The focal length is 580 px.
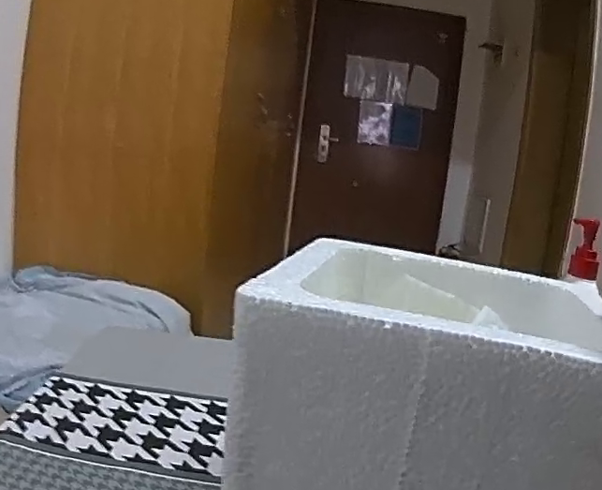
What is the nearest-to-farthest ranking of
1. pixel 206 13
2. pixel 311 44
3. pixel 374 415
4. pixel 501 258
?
pixel 374 415
pixel 206 13
pixel 501 258
pixel 311 44

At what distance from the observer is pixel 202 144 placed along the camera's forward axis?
1473mm

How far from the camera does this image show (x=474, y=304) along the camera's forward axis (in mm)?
345

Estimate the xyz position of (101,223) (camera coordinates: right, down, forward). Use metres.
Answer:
(-0.545, -0.071, 1.523)

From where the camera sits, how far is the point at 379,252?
359mm

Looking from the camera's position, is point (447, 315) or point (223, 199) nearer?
point (447, 315)

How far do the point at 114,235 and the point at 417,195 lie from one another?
9.228 feet

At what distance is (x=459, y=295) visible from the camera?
0.35 m

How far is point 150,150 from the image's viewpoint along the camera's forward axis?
1.48m

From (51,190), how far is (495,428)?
5.071 feet

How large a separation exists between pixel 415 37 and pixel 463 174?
1026 millimetres

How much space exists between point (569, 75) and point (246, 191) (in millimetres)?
1775

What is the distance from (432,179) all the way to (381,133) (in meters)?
0.47

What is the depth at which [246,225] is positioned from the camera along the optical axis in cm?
219.8

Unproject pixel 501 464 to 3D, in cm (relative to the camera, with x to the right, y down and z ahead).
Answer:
(7.6, 8.0, 19.6)

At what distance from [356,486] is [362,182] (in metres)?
3.85

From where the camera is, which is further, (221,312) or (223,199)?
(221,312)

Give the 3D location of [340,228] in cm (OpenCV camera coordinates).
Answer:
(27.5, -12.0, 405.6)

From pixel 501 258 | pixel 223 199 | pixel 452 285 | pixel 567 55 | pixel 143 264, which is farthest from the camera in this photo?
pixel 501 258

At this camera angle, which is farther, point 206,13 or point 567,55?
point 567,55

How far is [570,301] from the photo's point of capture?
1.031 feet

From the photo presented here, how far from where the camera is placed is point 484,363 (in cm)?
19.4

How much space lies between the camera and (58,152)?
4.916ft
